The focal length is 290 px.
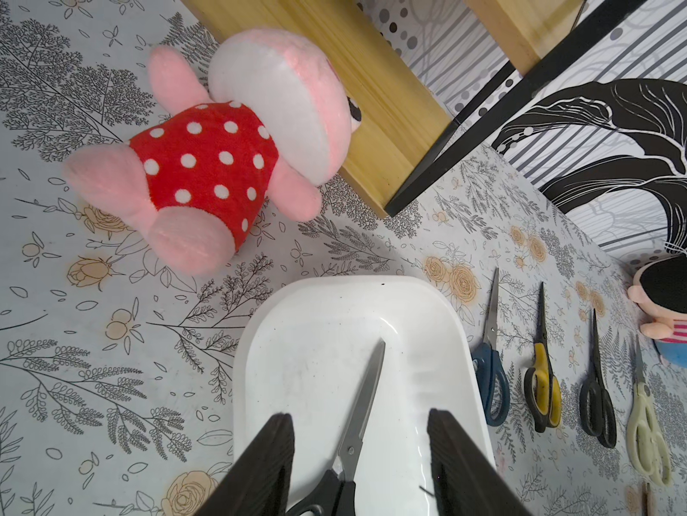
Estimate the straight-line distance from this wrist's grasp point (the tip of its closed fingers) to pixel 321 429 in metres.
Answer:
0.135

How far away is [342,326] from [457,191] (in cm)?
23.2

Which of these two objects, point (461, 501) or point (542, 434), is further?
point (542, 434)

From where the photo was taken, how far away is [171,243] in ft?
0.473

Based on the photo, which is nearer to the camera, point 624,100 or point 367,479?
point 367,479

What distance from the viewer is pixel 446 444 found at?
0.253ft

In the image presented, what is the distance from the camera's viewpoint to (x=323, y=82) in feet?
0.644

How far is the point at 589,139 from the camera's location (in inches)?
15.61

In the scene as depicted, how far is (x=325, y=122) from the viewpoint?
198mm

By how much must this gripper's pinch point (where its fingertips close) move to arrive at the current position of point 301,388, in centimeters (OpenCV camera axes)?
(-3.5, 3.8, 11.8)

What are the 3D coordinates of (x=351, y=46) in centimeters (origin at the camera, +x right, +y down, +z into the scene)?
(1.1, -22.7, 33.4)

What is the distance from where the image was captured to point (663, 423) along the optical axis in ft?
1.334

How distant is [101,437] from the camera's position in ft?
0.536

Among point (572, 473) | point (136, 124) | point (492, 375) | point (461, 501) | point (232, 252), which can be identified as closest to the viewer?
point (461, 501)

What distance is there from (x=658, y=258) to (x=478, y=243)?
16.17 inches

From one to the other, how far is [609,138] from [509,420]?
38.1 centimetres

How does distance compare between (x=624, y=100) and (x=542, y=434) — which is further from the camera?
(x=624, y=100)

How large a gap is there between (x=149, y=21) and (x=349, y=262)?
0.814 ft

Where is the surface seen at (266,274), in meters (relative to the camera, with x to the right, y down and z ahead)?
(-0.059, 0.012, 0.227)

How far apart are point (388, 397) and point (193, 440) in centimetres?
14.2

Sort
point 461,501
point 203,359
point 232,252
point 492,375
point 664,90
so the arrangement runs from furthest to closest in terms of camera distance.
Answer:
point 664,90
point 492,375
point 203,359
point 232,252
point 461,501

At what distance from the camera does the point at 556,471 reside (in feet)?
0.966

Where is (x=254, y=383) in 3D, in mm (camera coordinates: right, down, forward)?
(-60, 81, 201)

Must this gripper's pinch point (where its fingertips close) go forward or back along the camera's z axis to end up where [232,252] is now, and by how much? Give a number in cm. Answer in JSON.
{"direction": "forward", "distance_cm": 7.6}

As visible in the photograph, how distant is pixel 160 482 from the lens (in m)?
0.168

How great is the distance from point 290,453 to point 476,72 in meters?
0.459

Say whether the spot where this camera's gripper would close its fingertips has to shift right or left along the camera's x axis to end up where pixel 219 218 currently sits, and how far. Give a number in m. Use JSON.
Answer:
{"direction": "left", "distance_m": 0.073}
